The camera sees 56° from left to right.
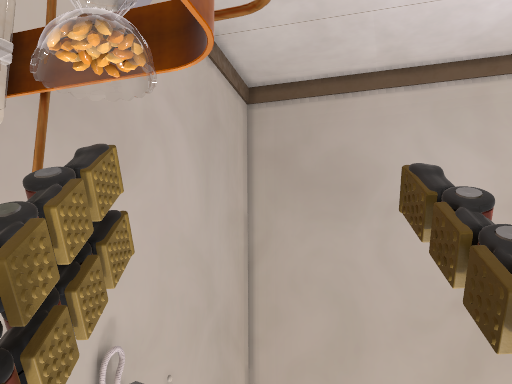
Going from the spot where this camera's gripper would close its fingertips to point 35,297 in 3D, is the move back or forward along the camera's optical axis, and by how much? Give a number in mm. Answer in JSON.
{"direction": "back", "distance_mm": 56}

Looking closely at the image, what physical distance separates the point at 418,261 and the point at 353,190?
37.1cm

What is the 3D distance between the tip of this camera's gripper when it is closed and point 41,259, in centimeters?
7.6

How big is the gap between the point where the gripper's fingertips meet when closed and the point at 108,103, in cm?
99.2

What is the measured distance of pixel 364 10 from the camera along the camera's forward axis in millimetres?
1586

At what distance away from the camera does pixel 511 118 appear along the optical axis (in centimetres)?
185.8

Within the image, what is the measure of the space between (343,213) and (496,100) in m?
0.733

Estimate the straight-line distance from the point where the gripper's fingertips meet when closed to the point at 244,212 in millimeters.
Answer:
1866

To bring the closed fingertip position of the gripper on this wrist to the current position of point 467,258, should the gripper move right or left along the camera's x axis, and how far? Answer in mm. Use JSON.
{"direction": "right", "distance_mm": 55}

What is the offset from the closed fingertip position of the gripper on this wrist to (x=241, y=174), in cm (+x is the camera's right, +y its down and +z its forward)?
(-6.3, -7.9, 185.7)

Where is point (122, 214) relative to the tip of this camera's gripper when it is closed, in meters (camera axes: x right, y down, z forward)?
(-0.051, 0.003, 0.011)

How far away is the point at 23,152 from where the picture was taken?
2.687ft

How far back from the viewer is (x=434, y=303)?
180.7 centimetres

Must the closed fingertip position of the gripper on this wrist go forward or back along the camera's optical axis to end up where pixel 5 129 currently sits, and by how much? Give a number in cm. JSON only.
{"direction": "forward", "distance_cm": 61.5}

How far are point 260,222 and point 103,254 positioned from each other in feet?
6.214

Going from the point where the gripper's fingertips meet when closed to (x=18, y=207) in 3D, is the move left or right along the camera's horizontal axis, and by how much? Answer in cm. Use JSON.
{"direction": "left", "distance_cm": 6.2}

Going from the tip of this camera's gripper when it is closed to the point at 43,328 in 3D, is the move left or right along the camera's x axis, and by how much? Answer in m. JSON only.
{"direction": "left", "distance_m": 0.055}

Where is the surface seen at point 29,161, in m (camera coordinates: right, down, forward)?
(-0.387, -0.052, 0.831)

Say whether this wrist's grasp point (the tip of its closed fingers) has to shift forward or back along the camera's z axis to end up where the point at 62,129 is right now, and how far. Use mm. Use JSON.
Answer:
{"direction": "forward", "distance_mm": 753}

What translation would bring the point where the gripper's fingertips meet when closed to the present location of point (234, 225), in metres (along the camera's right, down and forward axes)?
(-0.086, 0.125, 1.723)
